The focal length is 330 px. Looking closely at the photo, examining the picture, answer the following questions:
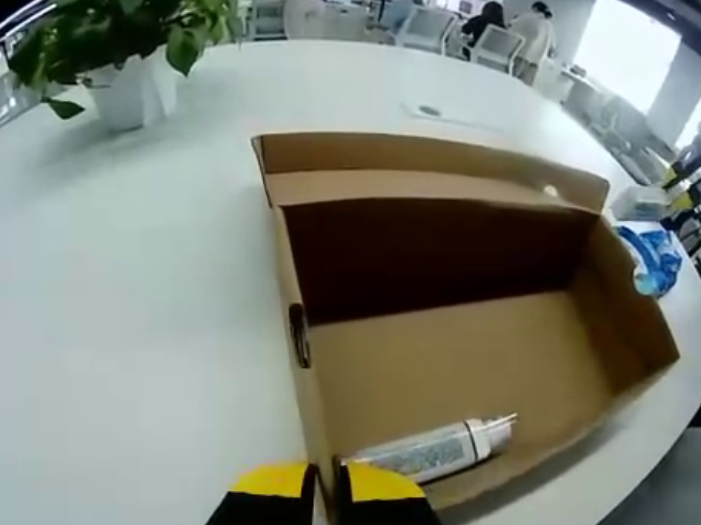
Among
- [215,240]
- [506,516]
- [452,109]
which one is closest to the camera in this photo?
[506,516]

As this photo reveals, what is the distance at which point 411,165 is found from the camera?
34.1 centimetres

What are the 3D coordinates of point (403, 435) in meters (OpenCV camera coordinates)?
(0.035, 0.108, 0.182)

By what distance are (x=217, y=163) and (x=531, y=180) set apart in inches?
14.27

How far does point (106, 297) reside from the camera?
0.710 feet

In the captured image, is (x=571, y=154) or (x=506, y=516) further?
(x=571, y=154)

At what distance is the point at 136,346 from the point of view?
19.5 cm

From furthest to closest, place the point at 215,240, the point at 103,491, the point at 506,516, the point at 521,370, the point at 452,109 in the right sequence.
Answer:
1. the point at 452,109
2. the point at 215,240
3. the point at 521,370
4. the point at 506,516
5. the point at 103,491

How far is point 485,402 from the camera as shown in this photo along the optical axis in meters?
0.20

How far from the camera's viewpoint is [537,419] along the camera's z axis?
0.20 meters

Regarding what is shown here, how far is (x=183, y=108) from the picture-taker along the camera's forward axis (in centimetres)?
44.6

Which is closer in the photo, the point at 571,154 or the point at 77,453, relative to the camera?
the point at 77,453

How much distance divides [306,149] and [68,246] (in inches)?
10.62

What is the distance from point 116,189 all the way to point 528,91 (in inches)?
46.23

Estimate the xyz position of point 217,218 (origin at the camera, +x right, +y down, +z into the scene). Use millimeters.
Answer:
(-123, -44, 284)

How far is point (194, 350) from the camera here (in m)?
0.20

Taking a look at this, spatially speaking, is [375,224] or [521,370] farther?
[521,370]

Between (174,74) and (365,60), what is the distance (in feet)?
1.52

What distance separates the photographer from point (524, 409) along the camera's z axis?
202 millimetres

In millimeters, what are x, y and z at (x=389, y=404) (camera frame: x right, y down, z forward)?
(27, 91, 195)

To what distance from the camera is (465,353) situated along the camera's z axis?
0.23m

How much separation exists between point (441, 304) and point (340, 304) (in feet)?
0.27

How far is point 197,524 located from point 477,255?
26.2cm
